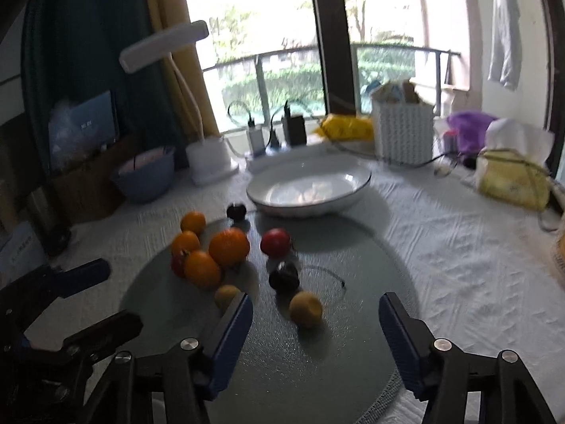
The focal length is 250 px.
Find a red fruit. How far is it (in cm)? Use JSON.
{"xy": [275, 241], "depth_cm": 24.0}
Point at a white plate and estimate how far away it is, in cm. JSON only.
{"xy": [321, 185], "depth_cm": 36.6}
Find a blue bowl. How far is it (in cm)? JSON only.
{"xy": [144, 176], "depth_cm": 37.9}
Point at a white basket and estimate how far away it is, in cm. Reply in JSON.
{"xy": [403, 127], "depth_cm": 35.4}
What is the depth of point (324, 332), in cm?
17.7
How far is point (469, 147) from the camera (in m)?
0.36
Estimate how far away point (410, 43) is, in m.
1.52
